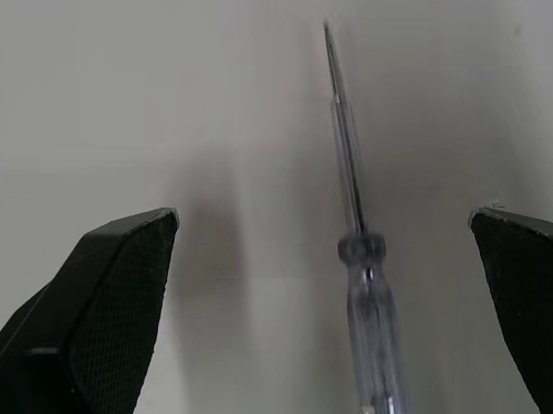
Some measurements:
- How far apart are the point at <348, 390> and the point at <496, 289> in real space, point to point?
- approx. 0.045 m
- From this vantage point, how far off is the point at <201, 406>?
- approx. 0.109 m
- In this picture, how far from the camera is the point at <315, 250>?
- approx. 0.116 m
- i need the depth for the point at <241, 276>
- approx. 0.115 m
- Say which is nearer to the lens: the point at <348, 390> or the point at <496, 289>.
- the point at <496, 289>
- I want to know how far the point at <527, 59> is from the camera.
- approx. 0.130 m
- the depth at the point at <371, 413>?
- approx. 0.109 m
